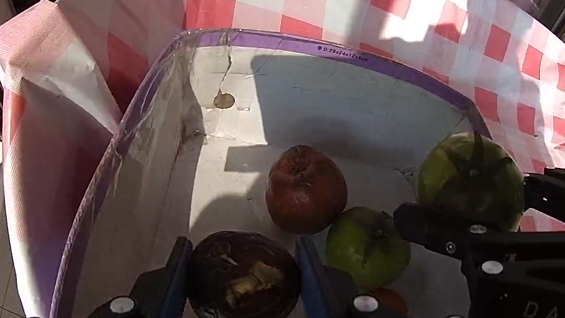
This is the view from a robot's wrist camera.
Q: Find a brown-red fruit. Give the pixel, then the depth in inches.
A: <306, 190>, 8 inches
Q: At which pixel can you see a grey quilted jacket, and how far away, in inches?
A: No grey quilted jacket in view.
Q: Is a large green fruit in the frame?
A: Yes.
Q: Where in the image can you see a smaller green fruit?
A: <367, 249>
